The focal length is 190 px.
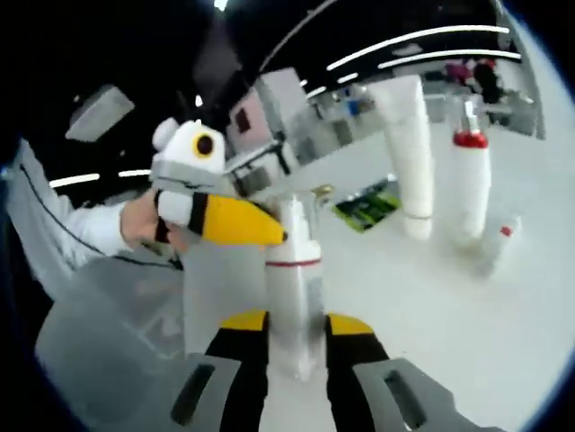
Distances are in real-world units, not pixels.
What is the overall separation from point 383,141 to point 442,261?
648 mm

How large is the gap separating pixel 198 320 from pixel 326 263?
20.8 cm

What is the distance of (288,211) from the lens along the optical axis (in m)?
0.108

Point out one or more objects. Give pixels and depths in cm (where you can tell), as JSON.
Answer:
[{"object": "tall white tube", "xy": [409, 153], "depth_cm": 16.2}, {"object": "dark green packet", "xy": [368, 207], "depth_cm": 31.0}, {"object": "small white bottle", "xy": [499, 243]}, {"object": "red-banded bottle", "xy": [467, 184]}, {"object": "red band", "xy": [293, 264]}]

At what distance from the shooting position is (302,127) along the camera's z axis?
12.935 ft

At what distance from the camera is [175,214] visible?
0.368 feet

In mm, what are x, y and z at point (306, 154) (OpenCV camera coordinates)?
(172, -1542, 3945)

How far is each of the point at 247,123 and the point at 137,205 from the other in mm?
743

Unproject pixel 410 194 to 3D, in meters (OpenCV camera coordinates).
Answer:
(0.125, -0.034, 0.187)

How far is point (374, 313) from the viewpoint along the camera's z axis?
0.517ft

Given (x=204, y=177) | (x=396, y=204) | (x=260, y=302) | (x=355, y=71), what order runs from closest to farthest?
(x=204, y=177), (x=260, y=302), (x=396, y=204), (x=355, y=71)

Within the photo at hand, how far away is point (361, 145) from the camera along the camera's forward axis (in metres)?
0.722

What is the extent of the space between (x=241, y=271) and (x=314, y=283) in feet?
0.733

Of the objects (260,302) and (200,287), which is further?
(200,287)

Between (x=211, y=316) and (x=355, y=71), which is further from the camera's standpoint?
(x=355, y=71)

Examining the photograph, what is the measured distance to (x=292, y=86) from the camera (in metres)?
3.720

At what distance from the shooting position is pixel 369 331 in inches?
3.23

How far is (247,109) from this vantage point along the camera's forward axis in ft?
2.306
